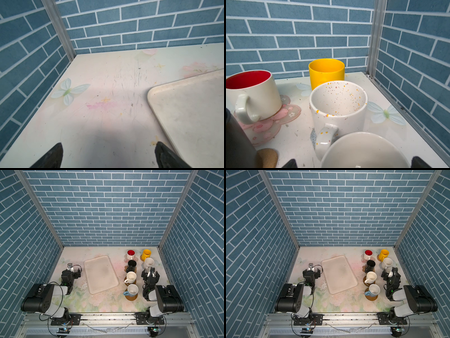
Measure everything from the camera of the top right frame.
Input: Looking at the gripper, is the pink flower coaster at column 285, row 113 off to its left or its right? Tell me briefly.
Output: left
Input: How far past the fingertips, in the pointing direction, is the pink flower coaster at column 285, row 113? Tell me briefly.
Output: 17.3 cm.
